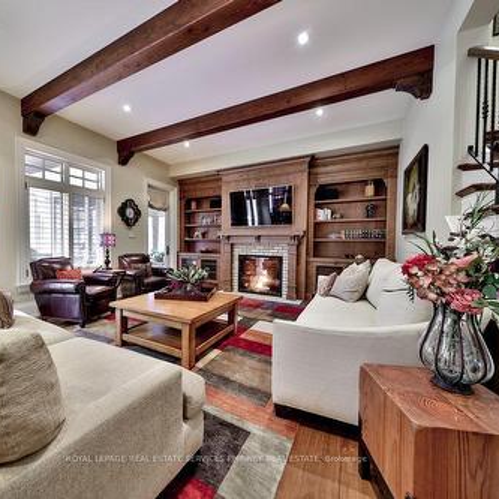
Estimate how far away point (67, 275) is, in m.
3.48
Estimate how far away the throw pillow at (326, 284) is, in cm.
319.9
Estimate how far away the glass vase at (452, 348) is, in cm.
102.7
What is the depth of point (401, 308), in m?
1.57
